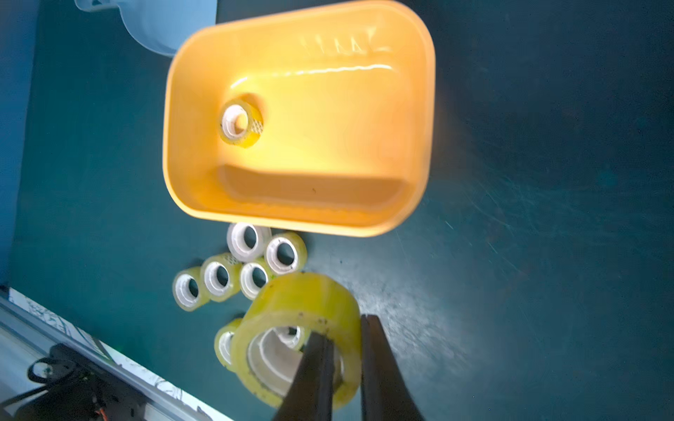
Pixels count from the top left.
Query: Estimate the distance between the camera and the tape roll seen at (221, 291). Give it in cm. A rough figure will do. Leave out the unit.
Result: 27
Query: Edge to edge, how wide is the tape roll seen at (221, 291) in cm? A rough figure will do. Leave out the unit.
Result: 5
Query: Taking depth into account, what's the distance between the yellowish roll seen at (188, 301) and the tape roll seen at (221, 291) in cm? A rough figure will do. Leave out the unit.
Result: 5
